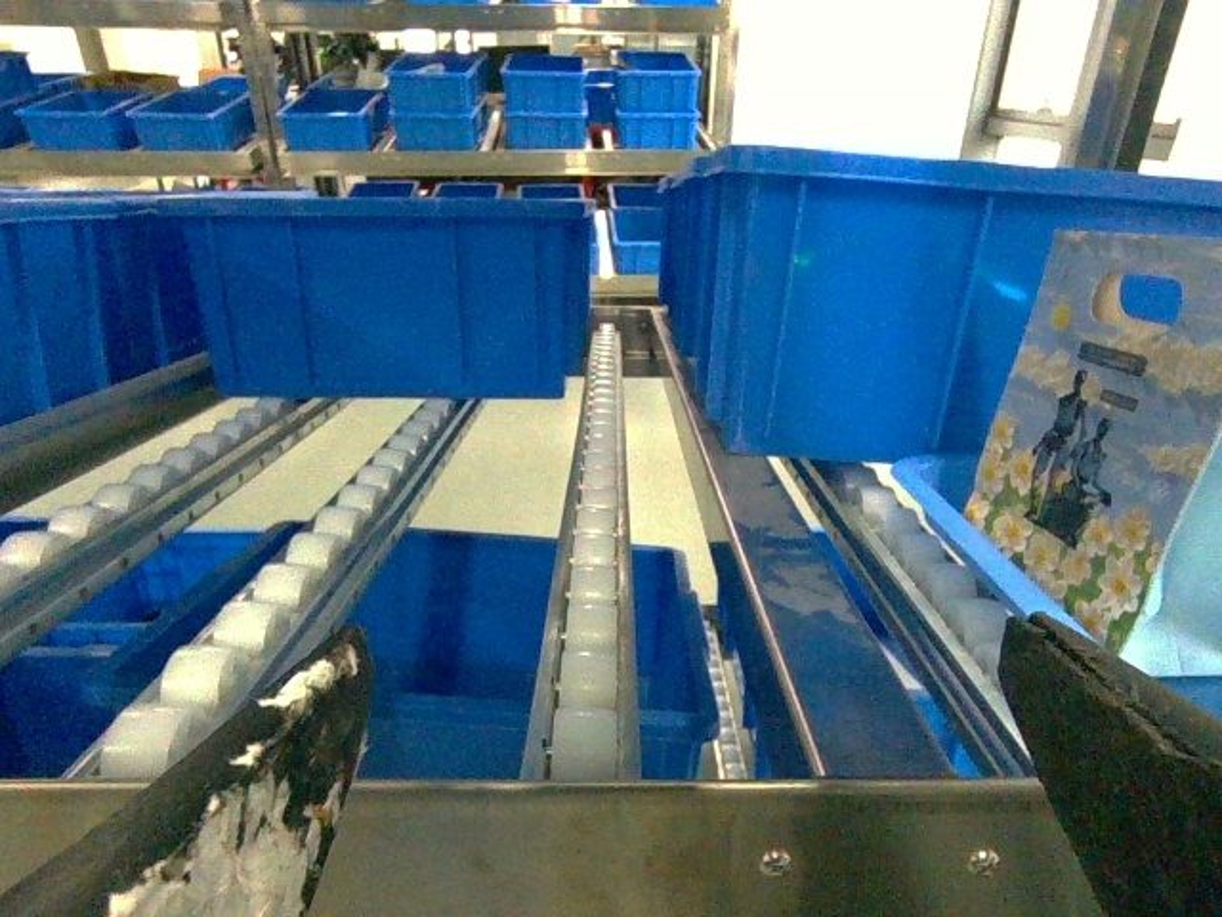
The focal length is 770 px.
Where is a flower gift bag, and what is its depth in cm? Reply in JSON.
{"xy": [1096, 457], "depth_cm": 30.1}
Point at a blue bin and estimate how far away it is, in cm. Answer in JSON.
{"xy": [422, 297], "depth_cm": 65.2}
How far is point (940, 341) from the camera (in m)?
0.44
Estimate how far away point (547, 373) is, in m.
0.69
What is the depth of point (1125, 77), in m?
0.82
